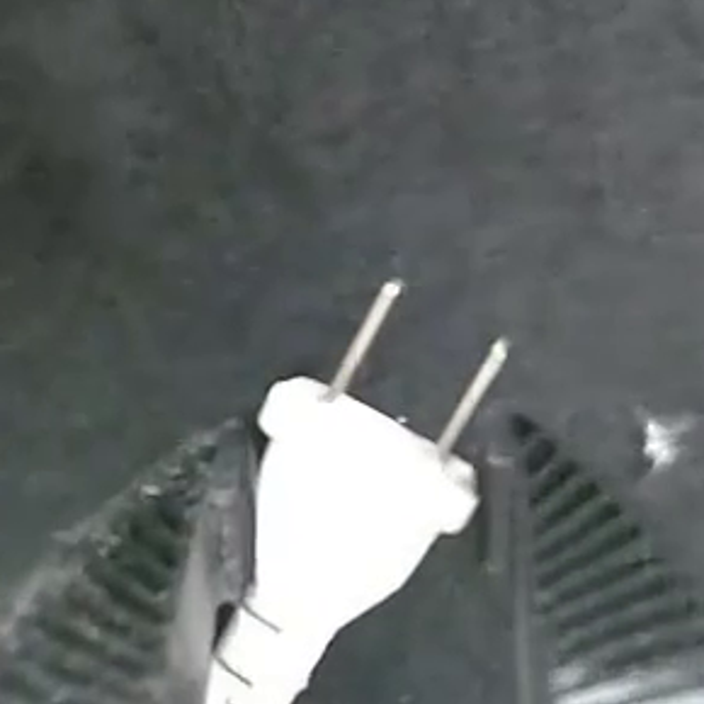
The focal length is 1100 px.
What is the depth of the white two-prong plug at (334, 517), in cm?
12.0
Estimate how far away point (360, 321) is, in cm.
12.8
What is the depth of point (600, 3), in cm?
13.6
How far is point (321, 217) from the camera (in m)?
0.126
